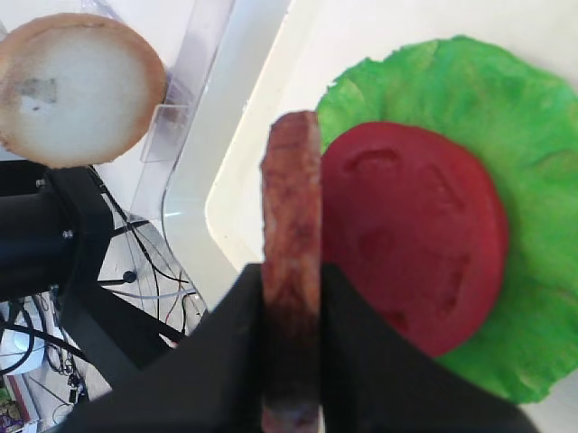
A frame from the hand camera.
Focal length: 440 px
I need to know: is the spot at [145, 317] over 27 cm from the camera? yes
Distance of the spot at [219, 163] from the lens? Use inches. 10.3 in
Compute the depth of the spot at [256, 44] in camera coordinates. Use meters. 0.218 m
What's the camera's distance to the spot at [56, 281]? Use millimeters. 430 mm
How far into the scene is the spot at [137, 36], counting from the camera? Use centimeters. 24.5 cm
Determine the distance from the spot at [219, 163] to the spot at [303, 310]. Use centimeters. 17.9 cm
